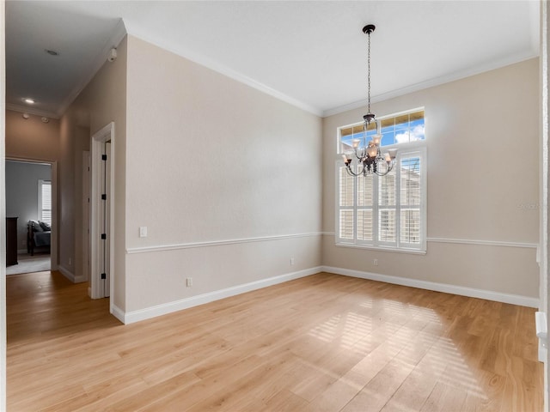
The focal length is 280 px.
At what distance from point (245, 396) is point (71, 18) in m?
4.19

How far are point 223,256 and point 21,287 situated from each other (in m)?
3.66

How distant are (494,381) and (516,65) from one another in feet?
13.7

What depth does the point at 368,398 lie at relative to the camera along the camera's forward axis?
77.9 inches

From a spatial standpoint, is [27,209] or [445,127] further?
[27,209]

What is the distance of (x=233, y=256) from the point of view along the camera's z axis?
4.32m

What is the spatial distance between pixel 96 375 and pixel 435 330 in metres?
3.31

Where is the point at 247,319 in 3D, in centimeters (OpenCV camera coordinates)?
(-33, 138, 338)

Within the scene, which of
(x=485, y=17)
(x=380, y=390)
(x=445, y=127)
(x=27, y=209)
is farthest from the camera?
(x=27, y=209)

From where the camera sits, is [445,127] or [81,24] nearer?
[81,24]

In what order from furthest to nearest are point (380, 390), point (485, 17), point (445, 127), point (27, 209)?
point (27, 209), point (445, 127), point (485, 17), point (380, 390)

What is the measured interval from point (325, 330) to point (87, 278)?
4517mm

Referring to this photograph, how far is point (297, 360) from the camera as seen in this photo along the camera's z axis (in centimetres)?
247

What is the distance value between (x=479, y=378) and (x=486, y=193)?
2916mm

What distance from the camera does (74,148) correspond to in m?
5.07

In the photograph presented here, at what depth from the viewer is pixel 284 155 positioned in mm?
5309

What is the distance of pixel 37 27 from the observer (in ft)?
10.6

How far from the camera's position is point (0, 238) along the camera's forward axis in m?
0.76

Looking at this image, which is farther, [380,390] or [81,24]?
[81,24]

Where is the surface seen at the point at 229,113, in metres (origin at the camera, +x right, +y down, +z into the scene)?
(-0.70, -1.43, 4.31)

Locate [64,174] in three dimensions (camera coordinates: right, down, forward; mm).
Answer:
(-4251, -632, 5609)

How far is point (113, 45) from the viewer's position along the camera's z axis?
350 centimetres

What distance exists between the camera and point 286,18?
124 inches
